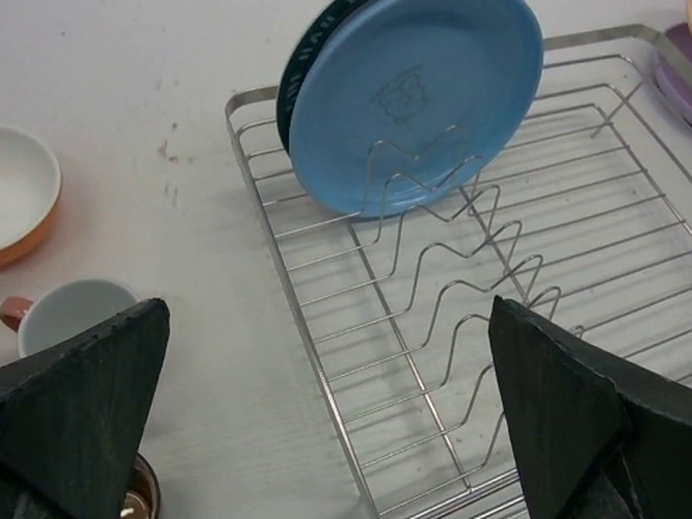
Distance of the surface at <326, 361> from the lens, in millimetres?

Roughly 406 mm.

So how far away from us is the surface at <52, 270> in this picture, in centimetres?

Roughly 41.3 cm.

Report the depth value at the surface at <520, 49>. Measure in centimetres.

Roughly 38.4 cm.

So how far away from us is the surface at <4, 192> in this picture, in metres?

Roughly 0.419 m.

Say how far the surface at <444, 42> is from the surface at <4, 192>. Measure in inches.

Roughly 13.7 in.

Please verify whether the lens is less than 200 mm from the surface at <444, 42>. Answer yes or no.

No.

